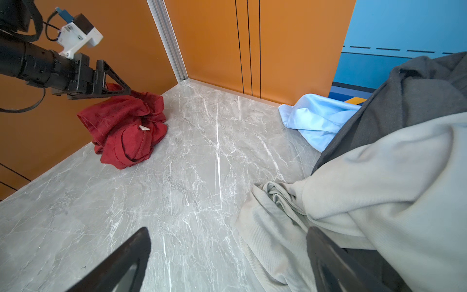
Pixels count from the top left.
If you compare the light grey garment located at (378,177) and the dark grey garment located at (416,90), the one nearest the gripper jaws is the light grey garment.
The camera sees the light blue cloth located at (315,116) at a depth of 34.3 centimetres.
Seen from the wrist camera, the light blue cloth located at (315,116) is offset from the fingertips by 18.6 centimetres right.
